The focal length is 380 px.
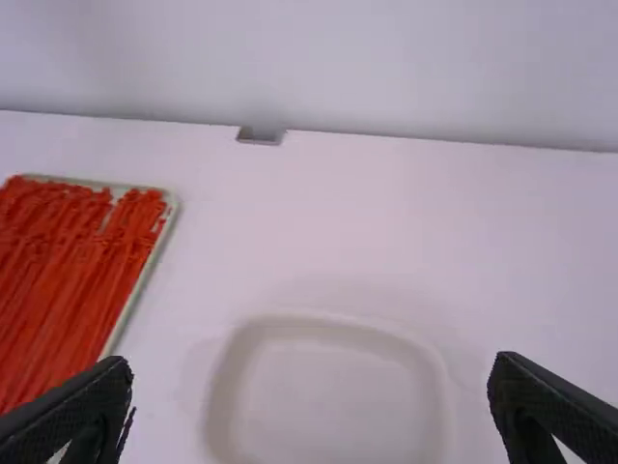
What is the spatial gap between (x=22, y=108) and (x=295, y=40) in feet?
1.687

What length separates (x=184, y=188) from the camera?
0.479 m

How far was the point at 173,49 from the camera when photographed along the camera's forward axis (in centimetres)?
47.2

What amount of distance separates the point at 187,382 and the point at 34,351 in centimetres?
18.4

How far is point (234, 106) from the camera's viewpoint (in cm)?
52.8

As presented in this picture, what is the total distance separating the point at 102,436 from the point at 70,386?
0.017 metres

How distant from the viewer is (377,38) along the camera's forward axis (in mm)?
403

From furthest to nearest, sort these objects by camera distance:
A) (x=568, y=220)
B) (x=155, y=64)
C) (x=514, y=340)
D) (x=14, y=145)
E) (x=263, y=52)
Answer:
(x=14, y=145) > (x=155, y=64) > (x=263, y=52) > (x=568, y=220) > (x=514, y=340)

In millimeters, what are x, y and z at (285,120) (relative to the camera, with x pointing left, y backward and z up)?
(35, -529, 162)

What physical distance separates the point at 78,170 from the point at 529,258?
568mm

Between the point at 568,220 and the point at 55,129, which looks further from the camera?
the point at 55,129

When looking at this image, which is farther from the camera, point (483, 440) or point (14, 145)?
point (14, 145)

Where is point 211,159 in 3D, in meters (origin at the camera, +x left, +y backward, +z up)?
(0.130, -0.502, 0.103)

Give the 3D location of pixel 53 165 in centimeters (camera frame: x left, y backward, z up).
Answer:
(36.1, -52.7, 9.9)

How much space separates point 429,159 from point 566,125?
0.160m

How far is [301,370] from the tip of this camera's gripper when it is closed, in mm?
258

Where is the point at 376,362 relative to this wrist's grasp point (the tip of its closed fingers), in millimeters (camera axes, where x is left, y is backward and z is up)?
(-57, -239, -77)

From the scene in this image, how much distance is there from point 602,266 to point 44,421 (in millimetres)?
442

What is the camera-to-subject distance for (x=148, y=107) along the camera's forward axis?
1.861 feet

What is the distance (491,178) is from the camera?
0.434 meters

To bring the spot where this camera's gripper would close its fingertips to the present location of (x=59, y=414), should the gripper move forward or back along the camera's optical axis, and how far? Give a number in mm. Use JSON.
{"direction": "back", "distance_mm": 25}

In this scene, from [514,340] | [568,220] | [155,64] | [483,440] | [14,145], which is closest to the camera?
[483,440]

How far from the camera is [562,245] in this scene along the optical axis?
1.243ft

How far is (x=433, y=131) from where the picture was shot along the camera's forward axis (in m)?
0.488

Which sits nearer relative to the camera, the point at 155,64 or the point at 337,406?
the point at 337,406

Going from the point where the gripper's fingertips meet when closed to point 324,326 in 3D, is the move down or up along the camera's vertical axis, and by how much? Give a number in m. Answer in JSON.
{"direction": "down", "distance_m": 0.044}

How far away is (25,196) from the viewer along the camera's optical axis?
0.486 m
